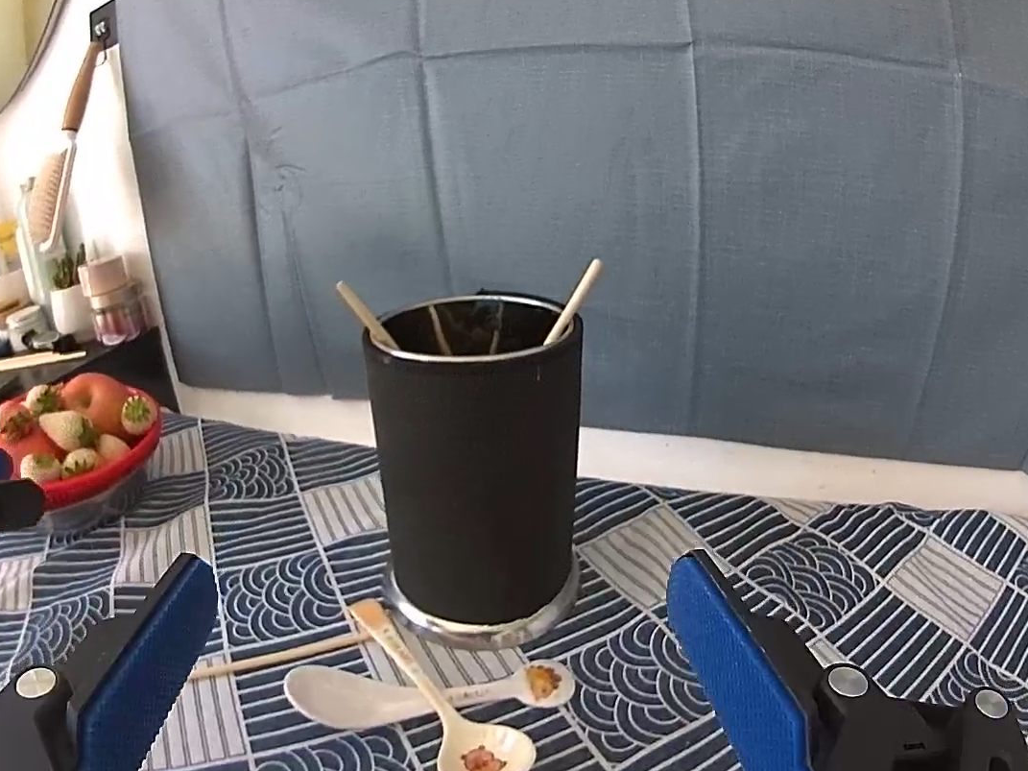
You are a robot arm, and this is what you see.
The black utensil cup is approximately 9.4 centimeters in width.
The estimate for the length of the black utensil cup is 18.9 centimeters.
In camera coordinates, the chopstick located at (x=561, y=327) has a depth of 27.1 centimeters.
In this image, the depth of the apple located at (x=97, y=397) is roughly 42.3 centimeters.
